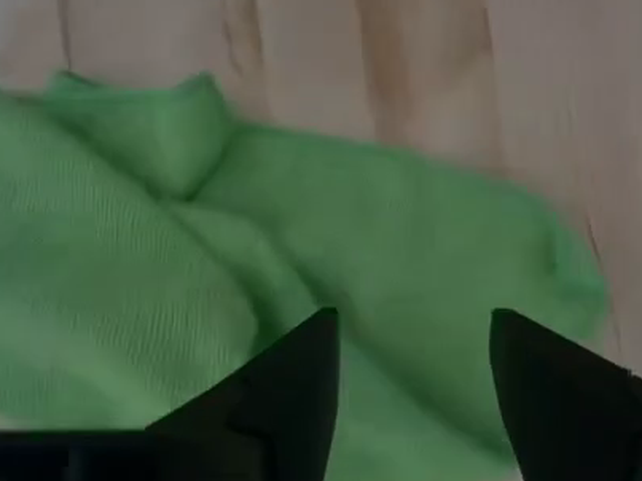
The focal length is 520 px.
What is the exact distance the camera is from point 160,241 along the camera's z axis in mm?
193

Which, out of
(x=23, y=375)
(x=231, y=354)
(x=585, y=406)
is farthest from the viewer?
(x=23, y=375)

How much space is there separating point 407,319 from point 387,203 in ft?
0.151

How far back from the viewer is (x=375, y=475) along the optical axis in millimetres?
186

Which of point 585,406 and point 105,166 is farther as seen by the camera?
point 105,166

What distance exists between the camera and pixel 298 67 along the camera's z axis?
0.212 meters

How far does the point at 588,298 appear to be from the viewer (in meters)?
0.180

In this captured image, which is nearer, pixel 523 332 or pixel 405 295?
pixel 523 332

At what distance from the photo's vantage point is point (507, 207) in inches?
7.45

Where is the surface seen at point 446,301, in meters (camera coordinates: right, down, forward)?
(0.049, 0.024, 0.196)

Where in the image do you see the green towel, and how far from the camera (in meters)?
[183,258], 0.189 meters

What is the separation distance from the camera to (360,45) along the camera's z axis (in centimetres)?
20.5

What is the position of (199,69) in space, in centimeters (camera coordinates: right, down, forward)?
(-5.0, -7.1, 22.2)

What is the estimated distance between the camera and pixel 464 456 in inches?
6.89

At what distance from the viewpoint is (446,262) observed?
0.196 m

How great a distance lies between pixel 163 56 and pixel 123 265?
3.66 inches

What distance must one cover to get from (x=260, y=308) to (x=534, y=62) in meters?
0.138

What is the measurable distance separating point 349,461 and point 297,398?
0.423 feet
